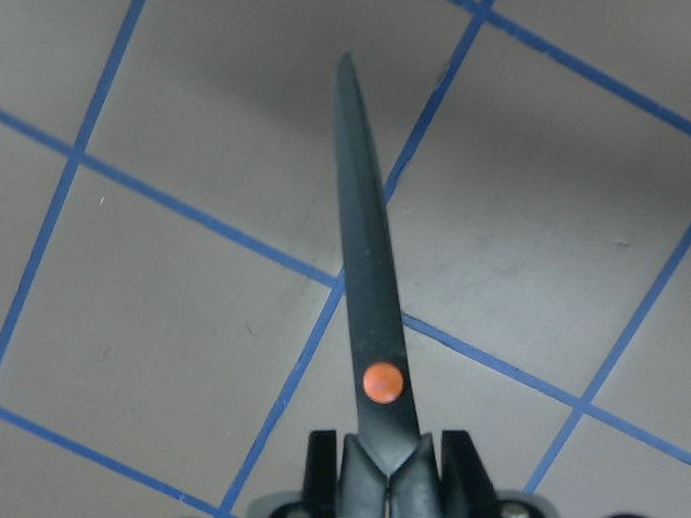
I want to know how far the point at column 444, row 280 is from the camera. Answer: Roughly 483 millimetres from the viewpoint.
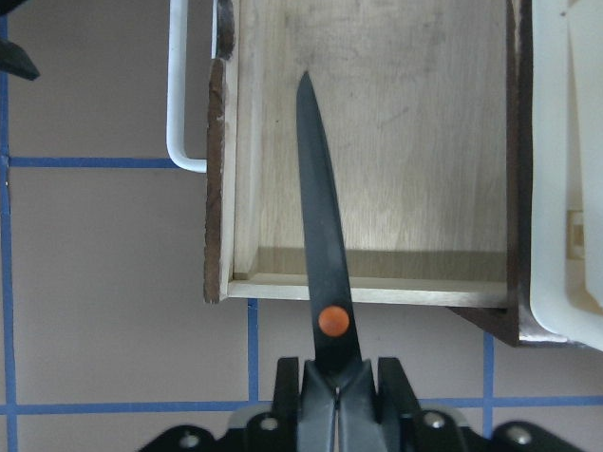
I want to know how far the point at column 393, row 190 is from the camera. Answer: Roughly 313 millimetres from the viewpoint.
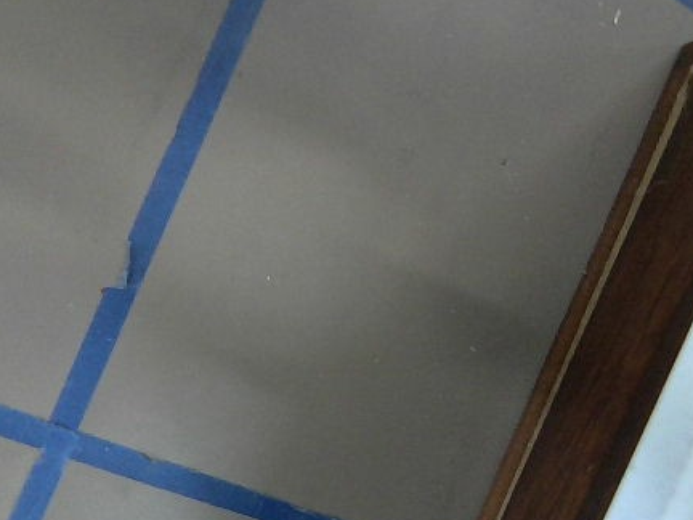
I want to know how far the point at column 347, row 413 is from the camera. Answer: Roughly 274 millimetres from the viewpoint.
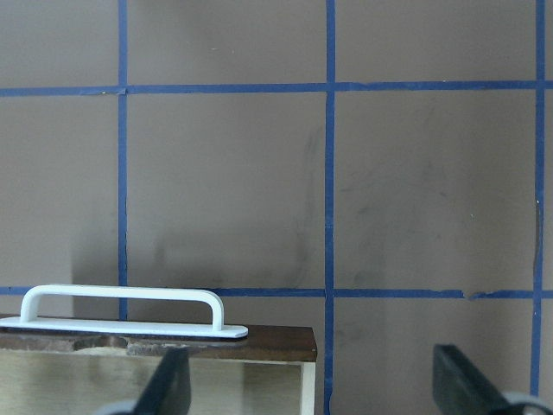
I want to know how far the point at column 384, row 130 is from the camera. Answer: Roughly 458 millimetres from the viewpoint.
